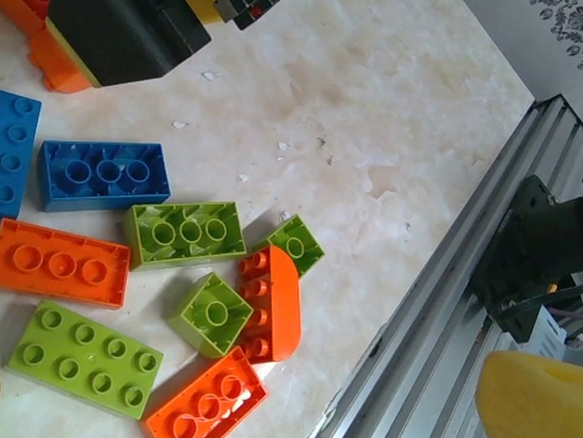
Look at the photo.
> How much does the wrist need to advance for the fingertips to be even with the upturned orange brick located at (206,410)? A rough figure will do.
About 0.10 m.
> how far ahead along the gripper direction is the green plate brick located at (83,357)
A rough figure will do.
The green plate brick located at (83,357) is 0.09 m ahead.
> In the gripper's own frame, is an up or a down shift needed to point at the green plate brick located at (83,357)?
In the end effector's frame, pointing straight at the green plate brick located at (83,357) requires the gripper to move down.
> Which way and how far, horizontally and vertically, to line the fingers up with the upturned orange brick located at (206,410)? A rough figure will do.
Shift 0.02 m to the left and 0.13 m down.
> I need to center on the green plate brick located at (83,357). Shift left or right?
It's left for the green plate brick located at (83,357).
